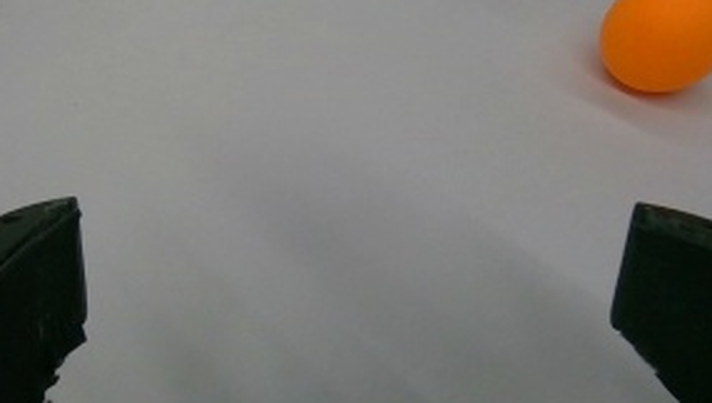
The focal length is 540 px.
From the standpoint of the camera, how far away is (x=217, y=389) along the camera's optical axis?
0.136 m

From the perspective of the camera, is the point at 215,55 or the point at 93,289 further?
the point at 215,55

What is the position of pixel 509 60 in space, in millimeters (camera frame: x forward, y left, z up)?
(218, -59, 55)

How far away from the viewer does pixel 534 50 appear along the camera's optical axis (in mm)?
222

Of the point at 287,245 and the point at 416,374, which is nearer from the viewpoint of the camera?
the point at 416,374

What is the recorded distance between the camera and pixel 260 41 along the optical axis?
223mm

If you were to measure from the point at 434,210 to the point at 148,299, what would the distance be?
0.090 m

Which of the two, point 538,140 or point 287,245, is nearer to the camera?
point 287,245

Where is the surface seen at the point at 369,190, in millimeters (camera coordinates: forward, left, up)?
(177, -4, 4)

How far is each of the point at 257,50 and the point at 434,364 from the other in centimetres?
14.1

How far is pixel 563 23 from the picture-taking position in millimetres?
234

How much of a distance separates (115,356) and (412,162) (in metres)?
0.108

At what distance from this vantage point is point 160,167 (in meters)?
0.179

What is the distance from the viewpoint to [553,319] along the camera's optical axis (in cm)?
15.2

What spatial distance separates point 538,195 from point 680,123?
0.210 feet

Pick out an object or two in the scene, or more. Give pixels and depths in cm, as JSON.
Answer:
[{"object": "ball", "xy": [670, 31], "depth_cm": 18.9}]

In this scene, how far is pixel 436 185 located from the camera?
0.585 ft

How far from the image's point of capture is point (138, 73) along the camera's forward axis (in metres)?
0.208
